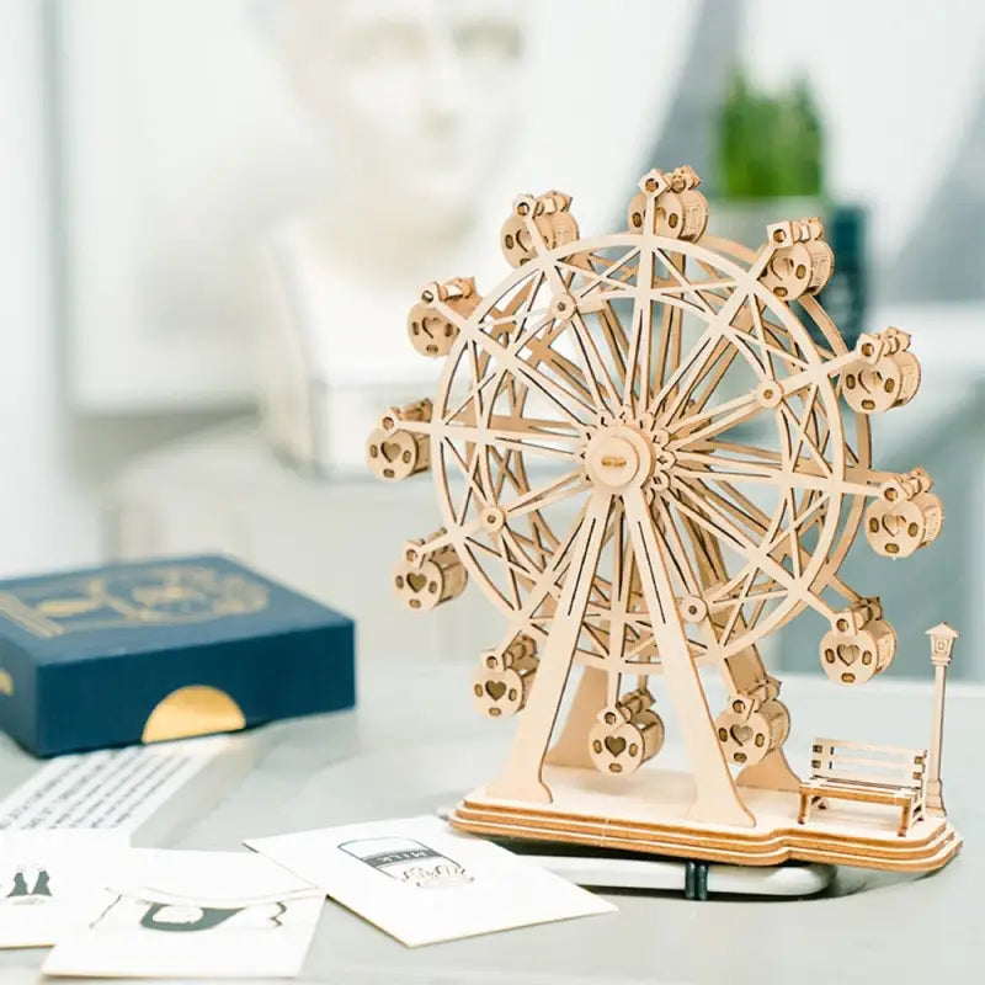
larger of pair the white paper sheet at (427,879) and the wooden base platform at (682,836) - The wooden base platform
the wooden ferris wheel model at (659,522) width - 21 centimetres
max-extent winner the lamp post at (937,731) vs the wooden support leg at (682,676) - The wooden support leg
the white paper sheet at (427,879) depth (from camera) - 104 centimetres
